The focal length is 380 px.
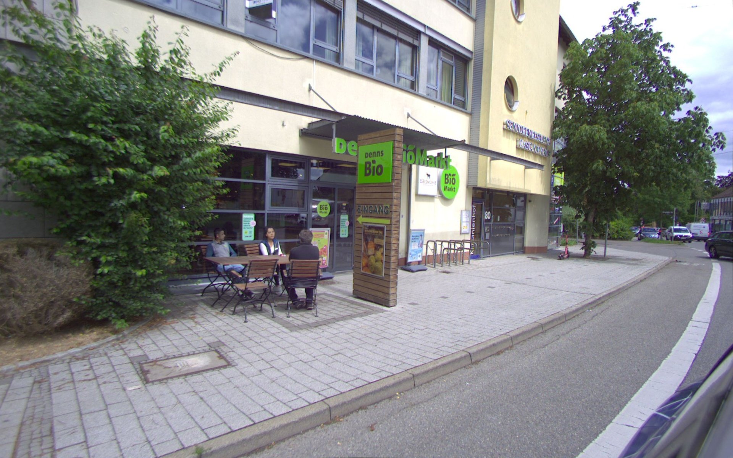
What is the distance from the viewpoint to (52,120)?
415 centimetres

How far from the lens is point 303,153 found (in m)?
9.07

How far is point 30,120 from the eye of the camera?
409 cm

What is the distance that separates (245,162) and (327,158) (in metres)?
5.49

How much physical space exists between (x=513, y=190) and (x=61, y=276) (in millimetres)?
16028

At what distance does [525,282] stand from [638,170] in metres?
9.24

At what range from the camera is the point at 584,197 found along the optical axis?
56.7ft

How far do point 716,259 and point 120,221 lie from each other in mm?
24324

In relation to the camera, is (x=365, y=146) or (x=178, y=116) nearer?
(x=178, y=116)

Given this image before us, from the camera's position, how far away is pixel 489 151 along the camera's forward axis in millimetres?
12164

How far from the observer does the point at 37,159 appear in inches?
138

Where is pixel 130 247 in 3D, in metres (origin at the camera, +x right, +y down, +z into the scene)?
(-2.92, 0.28, 4.78)

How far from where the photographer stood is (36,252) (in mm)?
4191

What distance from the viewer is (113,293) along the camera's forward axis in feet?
15.4

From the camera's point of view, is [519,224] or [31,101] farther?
[519,224]

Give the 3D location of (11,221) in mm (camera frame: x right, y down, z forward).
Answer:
(-4918, -40, 5323)

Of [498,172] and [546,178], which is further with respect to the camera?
[546,178]

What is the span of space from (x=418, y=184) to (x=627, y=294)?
596 centimetres

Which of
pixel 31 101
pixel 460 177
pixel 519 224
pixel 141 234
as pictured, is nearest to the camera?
pixel 31 101

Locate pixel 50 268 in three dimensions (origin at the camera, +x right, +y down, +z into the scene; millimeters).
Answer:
(-3459, 463, 4209)

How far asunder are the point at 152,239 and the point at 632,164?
1706 cm

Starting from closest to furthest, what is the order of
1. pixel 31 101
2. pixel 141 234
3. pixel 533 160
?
pixel 31 101 → pixel 141 234 → pixel 533 160

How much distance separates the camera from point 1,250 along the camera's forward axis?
3.98 m
